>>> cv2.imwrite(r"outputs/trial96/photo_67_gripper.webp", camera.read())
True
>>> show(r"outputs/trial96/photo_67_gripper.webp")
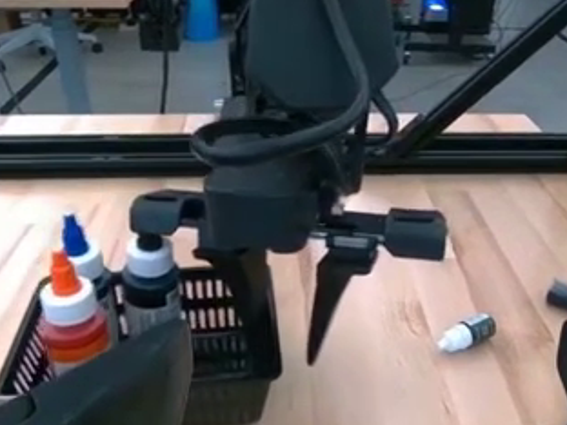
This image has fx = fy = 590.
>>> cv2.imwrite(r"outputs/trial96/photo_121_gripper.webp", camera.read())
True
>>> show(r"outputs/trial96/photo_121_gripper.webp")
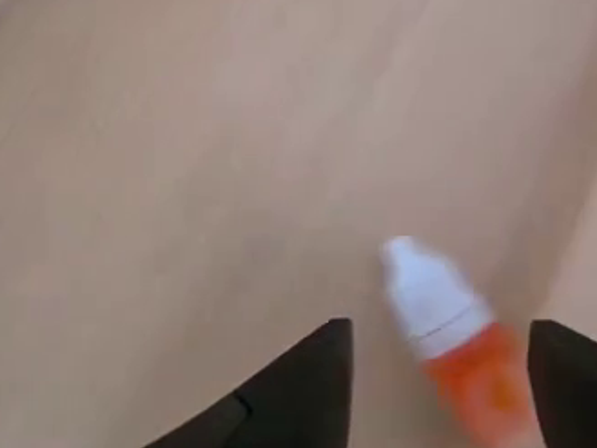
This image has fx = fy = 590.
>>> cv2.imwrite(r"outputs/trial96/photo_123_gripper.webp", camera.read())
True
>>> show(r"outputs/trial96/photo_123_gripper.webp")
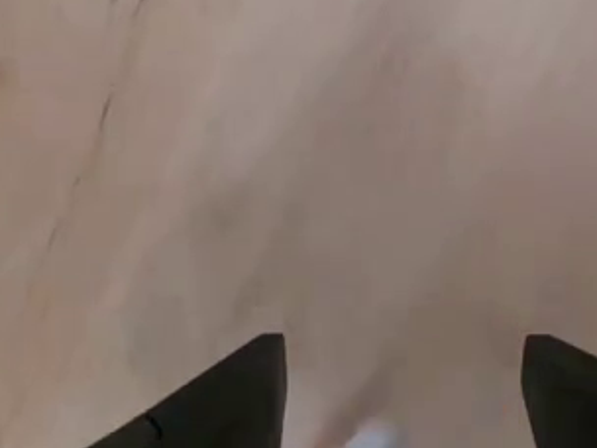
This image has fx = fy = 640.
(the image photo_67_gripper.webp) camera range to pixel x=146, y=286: 13 in
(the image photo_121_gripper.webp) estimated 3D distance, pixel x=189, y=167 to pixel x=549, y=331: 3 in
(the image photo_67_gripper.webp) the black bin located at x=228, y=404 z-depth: 14 in
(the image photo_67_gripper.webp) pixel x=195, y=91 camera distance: 126 in
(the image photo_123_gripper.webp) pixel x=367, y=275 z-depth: 5 in
